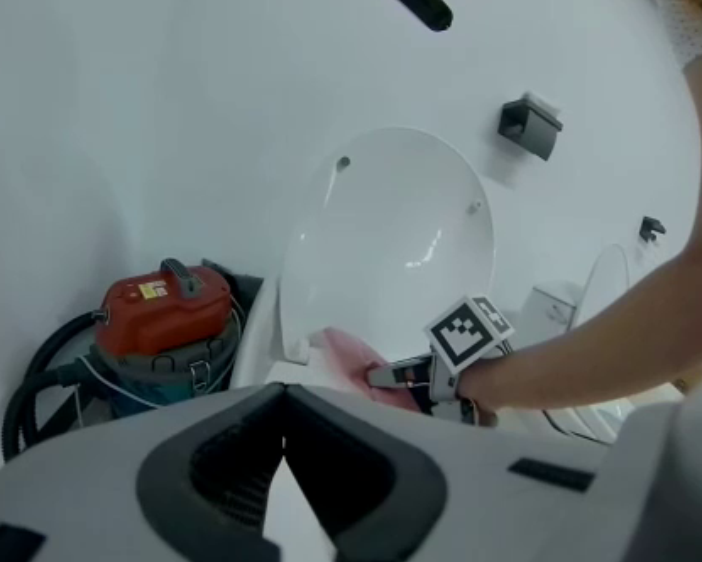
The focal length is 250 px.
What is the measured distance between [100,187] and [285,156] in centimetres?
51.6

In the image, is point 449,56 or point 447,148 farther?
point 449,56

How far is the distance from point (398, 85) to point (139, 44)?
2.482 feet

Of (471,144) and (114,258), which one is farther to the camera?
(471,144)

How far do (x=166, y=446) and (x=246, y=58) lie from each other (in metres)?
0.843

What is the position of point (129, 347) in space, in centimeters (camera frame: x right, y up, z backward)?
(-38.7, -13.2, -34.2)

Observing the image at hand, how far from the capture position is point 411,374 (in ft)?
1.107

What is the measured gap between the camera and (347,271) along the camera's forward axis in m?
0.424

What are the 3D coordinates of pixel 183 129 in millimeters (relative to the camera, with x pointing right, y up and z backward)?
(-463, 446, -557)

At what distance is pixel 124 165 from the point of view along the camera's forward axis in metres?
0.494

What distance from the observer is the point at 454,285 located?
47.5cm

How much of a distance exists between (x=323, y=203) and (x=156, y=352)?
1.319 ft

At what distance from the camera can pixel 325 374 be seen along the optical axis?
0.383 m

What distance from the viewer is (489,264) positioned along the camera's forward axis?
1.554 feet

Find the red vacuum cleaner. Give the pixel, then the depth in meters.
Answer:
(166, 314), 0.390 meters

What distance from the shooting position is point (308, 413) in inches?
3.51

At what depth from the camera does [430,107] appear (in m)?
0.664

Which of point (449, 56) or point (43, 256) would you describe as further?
point (449, 56)
